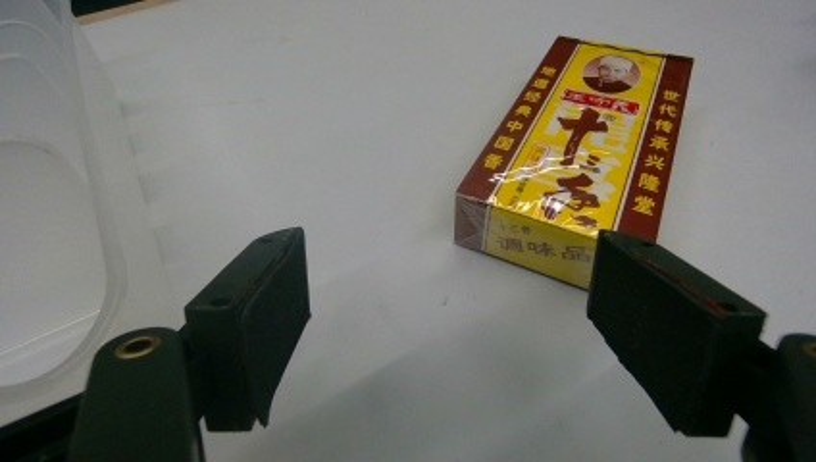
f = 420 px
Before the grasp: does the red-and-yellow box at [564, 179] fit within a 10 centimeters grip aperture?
Yep
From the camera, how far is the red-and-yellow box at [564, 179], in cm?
Approx. 13.1 centimeters
